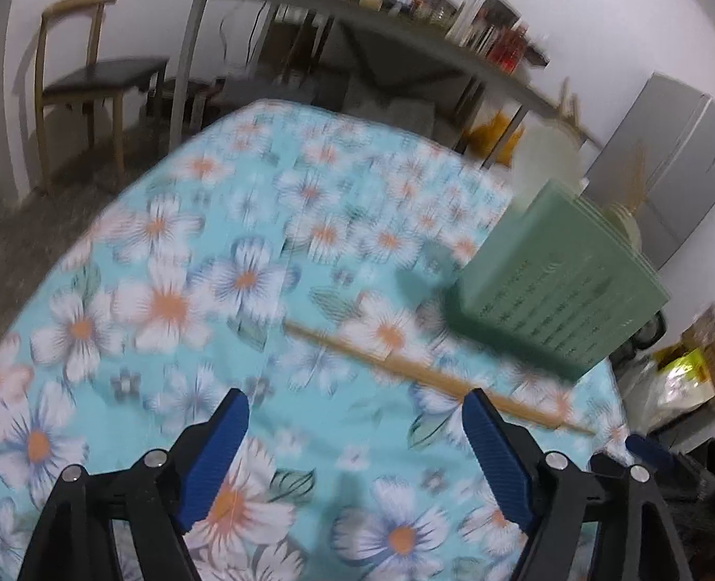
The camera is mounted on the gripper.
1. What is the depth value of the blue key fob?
I can't find the blue key fob in this picture.
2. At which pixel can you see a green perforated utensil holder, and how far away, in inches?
(x=557, y=295), 8.3 in
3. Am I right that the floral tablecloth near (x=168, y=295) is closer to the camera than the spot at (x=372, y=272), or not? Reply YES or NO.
YES
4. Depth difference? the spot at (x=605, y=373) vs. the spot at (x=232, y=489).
7.0 in, approximately.
